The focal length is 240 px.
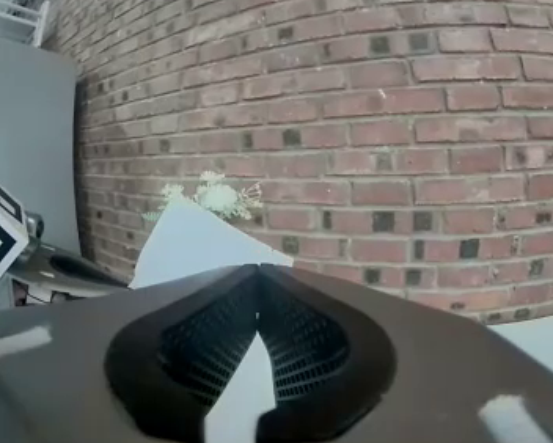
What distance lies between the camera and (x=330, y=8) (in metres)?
0.369

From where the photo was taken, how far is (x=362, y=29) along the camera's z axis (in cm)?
36.6

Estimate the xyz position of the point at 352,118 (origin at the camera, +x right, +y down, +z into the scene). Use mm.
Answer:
(156, -198, 432)

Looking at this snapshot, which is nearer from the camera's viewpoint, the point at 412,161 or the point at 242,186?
the point at 412,161

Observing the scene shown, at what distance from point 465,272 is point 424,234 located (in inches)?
5.03

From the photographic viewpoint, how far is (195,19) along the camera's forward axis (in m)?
0.465

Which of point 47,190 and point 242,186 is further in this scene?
point 47,190

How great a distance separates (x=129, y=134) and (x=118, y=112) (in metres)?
0.103

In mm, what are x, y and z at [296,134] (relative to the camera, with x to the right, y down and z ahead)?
(43, -180, 473)

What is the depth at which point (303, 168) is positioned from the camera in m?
0.488

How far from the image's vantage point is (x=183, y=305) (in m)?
0.073

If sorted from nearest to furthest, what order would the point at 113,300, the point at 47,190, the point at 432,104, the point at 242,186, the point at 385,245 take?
the point at 113,300 → the point at 432,104 → the point at 385,245 → the point at 242,186 → the point at 47,190

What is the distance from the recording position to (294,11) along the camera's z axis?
0.392 meters

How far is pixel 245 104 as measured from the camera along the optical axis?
489 millimetres

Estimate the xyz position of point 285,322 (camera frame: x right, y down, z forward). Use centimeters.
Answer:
(0.4, 4.0, 9.6)

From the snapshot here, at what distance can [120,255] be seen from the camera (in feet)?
2.550

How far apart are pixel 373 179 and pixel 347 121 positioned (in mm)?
126

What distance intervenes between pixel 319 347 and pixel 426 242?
0.469 m

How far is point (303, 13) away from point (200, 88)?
314 millimetres

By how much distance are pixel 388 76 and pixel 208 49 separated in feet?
1.445

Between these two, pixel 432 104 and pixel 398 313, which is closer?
pixel 398 313

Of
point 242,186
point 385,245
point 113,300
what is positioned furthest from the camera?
point 242,186

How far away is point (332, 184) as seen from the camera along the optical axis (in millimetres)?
478
